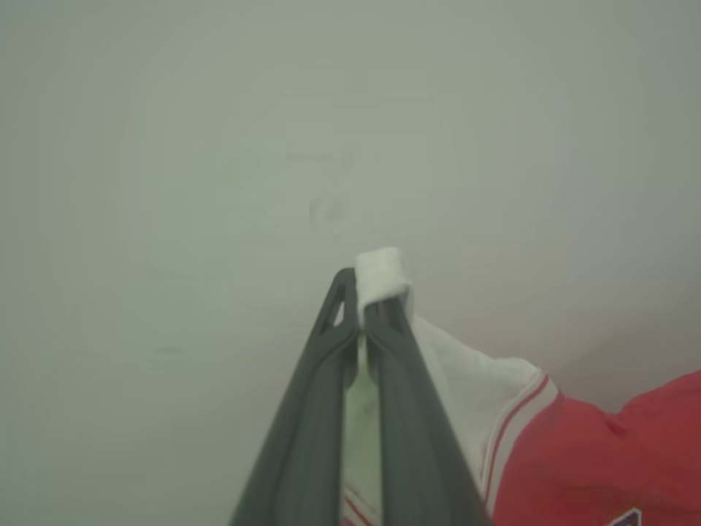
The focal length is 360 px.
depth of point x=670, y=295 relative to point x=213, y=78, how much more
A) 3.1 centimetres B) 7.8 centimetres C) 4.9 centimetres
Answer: C) 4.9 centimetres
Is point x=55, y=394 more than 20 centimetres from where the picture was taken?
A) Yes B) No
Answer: A) Yes
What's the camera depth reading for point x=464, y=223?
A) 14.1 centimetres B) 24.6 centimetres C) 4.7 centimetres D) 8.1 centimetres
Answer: B) 24.6 centimetres
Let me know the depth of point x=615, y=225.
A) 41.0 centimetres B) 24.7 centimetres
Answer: B) 24.7 centimetres
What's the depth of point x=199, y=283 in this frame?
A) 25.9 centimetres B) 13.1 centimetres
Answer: A) 25.9 centimetres
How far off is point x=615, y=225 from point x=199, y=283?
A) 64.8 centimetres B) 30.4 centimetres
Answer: B) 30.4 centimetres
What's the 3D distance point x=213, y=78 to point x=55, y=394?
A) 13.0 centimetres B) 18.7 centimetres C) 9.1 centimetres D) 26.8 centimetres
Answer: D) 26.8 centimetres
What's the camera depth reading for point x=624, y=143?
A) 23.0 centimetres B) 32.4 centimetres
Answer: A) 23.0 centimetres
